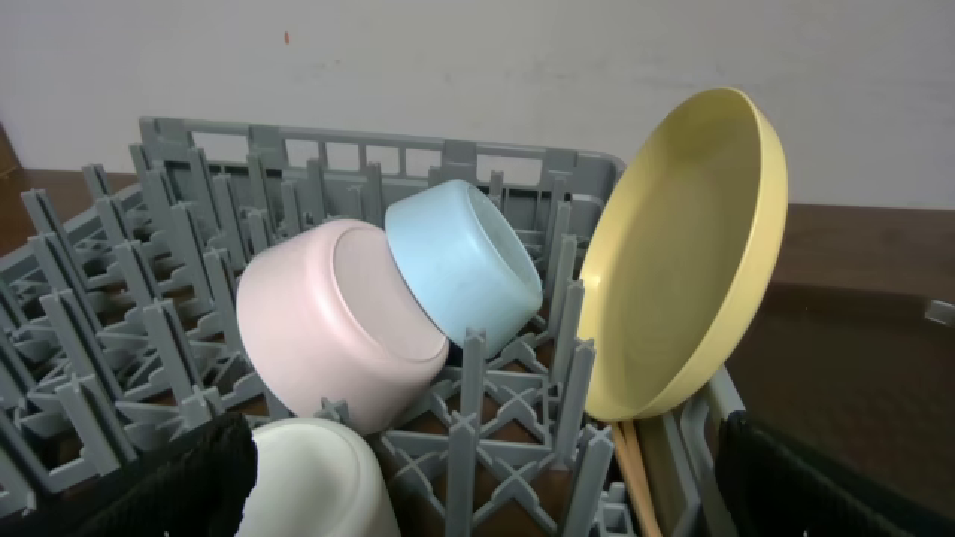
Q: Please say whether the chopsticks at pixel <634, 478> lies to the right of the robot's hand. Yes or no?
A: Yes
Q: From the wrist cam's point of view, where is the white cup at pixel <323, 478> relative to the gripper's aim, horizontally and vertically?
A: The offset is 4.7 cm to the left and 4.8 cm down.
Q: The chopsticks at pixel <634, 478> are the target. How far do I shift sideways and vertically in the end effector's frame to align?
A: In the tool frame, pointing the fingers straight at the chopsticks at pixel <634, 478> calls for a shift of 7.8 cm to the right and 13.0 cm down.
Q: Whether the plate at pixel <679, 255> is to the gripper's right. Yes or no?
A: Yes
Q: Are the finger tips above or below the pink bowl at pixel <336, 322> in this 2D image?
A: The finger tips appear below the pink bowl at pixel <336, 322> in the 2D image.
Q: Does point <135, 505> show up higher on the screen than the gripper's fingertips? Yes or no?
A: No.
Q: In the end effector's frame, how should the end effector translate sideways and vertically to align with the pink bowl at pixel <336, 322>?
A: Aligning the claw with the pink bowl at pixel <336, 322> in the gripper frame takes 6.6 cm to the left and 4.9 cm down.
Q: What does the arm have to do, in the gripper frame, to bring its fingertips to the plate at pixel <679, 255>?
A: In gripper coordinates, the offset from the fingertips to the plate at pixel <679, 255> is 11.2 cm to the right, 4.1 cm down and 17.8 cm forward.
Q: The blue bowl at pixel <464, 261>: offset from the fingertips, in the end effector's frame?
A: In the end effector's frame, the offset from the fingertips to the blue bowl at pixel <464, 261> is 0.9 cm to the left, 4.1 cm down and 17.0 cm forward.
